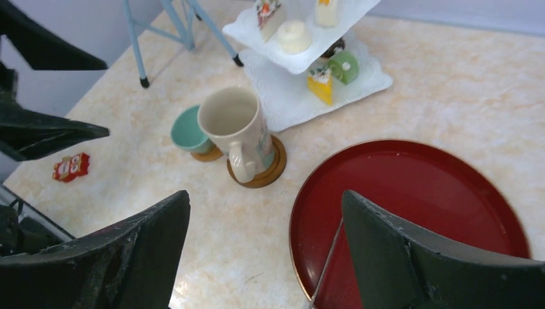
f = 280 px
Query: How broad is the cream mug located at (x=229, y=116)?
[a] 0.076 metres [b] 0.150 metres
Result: a
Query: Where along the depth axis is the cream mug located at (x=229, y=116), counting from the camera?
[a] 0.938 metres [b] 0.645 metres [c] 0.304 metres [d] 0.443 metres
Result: d
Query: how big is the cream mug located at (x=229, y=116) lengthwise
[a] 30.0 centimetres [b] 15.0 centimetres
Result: b
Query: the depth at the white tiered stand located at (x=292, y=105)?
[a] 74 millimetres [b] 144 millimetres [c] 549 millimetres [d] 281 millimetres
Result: c
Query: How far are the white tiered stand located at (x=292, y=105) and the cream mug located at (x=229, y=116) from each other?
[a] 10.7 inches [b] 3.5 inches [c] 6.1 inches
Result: c
